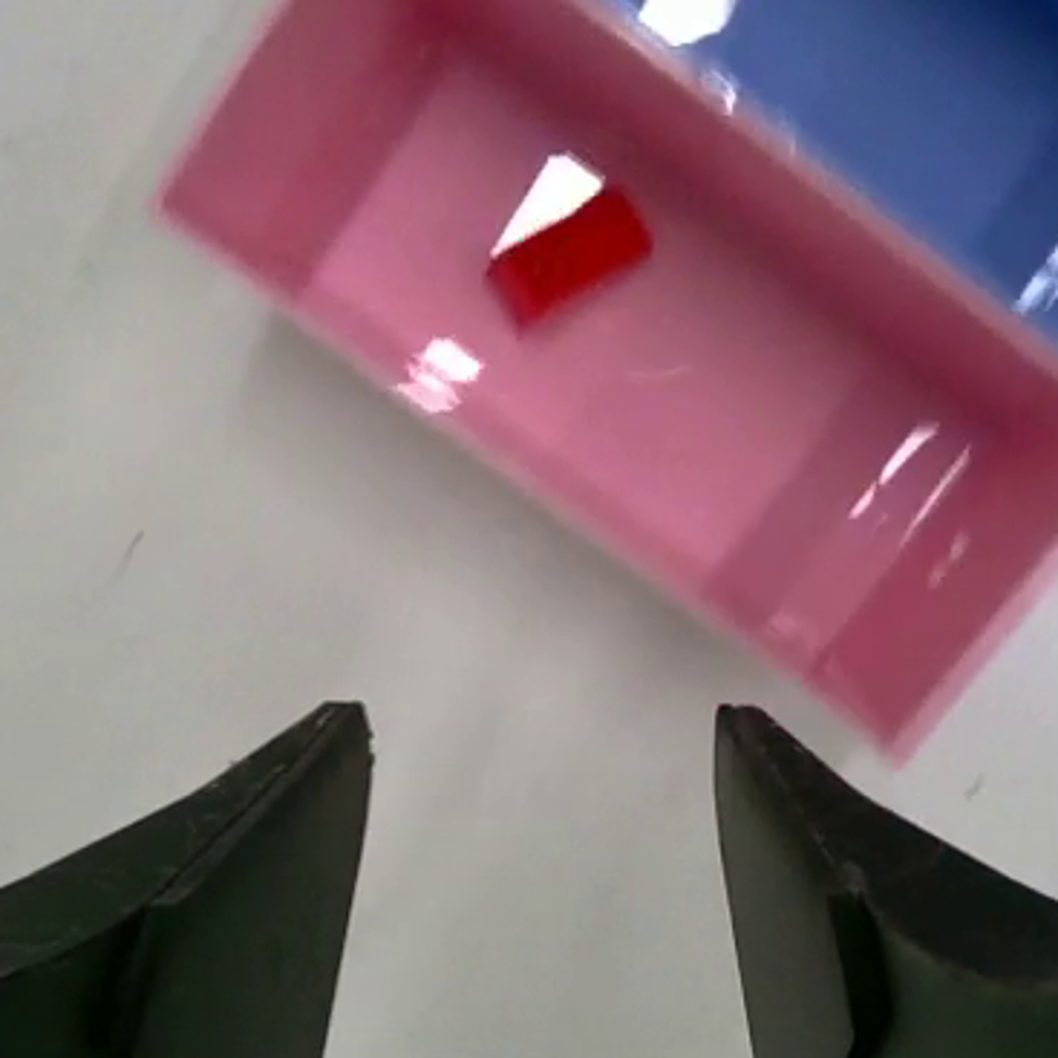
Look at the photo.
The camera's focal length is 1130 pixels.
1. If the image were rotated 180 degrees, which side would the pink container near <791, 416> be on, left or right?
Left.
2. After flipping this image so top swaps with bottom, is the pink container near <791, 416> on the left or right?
Right.
